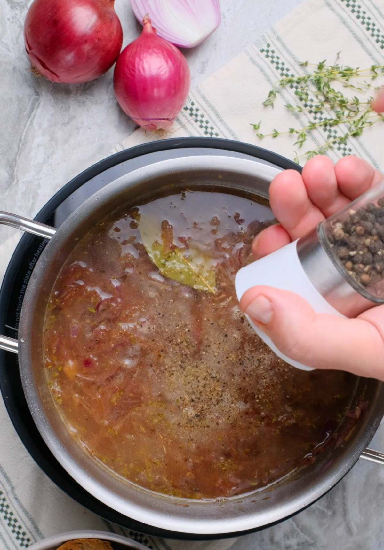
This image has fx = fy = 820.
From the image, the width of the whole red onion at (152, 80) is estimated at two inches.
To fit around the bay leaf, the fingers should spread one inch.
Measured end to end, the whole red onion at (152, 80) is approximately three inches.
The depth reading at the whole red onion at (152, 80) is twenty-one inches.
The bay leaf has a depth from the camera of twenty inches.
